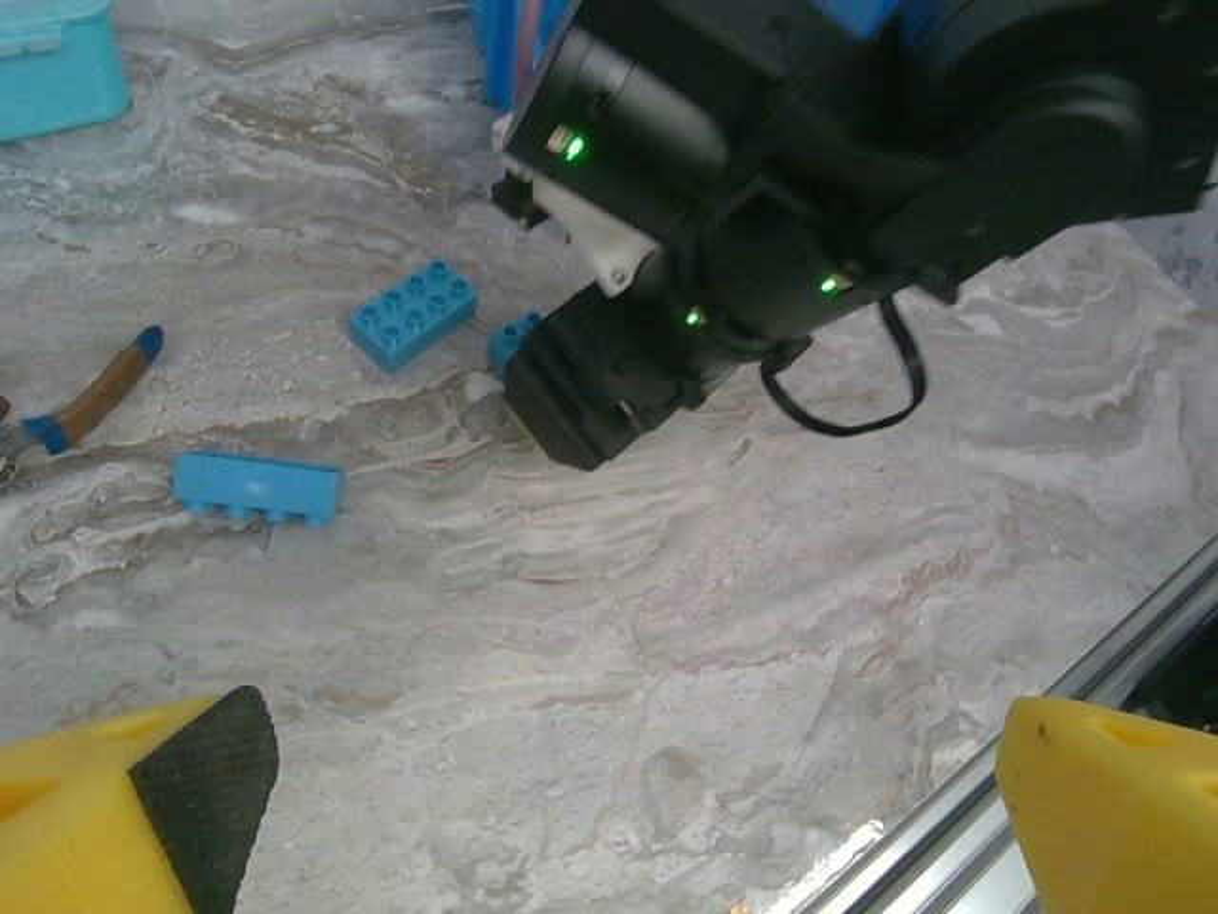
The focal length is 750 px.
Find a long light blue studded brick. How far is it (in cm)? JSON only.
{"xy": [408, 318], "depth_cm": 38.0}
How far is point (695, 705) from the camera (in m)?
0.35
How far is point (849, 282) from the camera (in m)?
0.22
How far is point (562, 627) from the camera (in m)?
0.35
